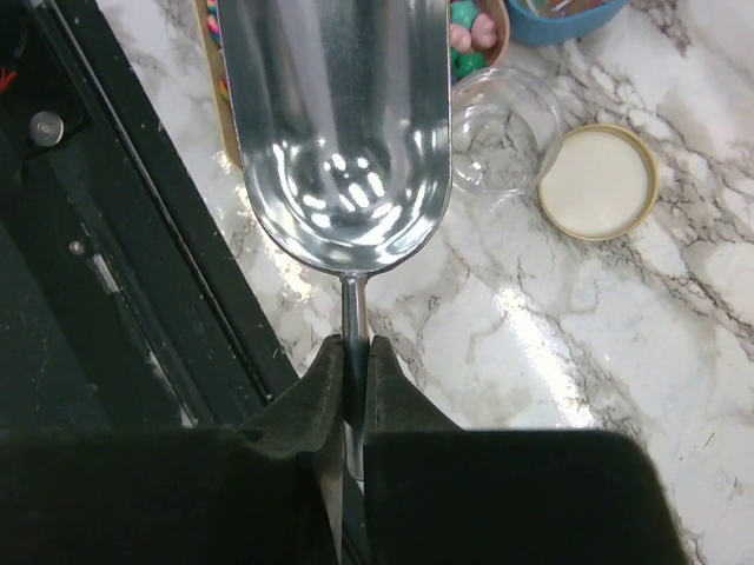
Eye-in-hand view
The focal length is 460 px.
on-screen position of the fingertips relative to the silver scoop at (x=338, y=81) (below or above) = Below.
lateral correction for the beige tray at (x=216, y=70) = Left: 11 centimetres.
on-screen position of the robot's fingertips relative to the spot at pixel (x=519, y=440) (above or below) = Above.
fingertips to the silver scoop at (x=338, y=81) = 8 centimetres.
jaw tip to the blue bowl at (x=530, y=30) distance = 29 centimetres.
